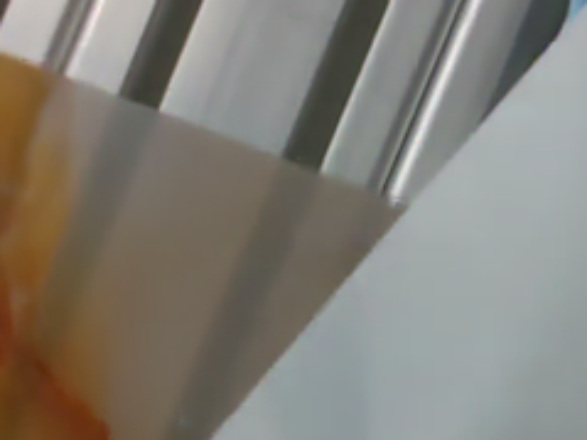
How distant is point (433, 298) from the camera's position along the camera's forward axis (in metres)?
0.247

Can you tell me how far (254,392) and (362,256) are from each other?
40mm

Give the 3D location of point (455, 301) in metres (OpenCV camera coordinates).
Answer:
(0.036, 0.018, 0.246)

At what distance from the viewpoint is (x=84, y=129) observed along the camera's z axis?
0.261m

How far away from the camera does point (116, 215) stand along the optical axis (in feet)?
0.856

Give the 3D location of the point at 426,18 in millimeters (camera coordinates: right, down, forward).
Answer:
(31, -47, 262)

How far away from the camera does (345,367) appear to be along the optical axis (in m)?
0.250

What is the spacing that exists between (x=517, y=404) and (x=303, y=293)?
56 mm

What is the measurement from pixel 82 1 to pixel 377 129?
2.91 inches

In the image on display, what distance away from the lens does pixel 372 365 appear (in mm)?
249

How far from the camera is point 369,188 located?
261mm

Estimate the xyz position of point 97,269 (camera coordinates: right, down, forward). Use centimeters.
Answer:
(-4.5, 1.1, 26.1)

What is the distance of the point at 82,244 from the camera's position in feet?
0.856

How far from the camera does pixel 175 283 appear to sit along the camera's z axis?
0.854 ft

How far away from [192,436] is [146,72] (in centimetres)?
8.5

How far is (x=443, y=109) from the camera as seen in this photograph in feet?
0.857

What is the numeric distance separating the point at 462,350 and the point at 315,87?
0.070 metres

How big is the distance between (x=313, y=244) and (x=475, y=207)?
40 mm
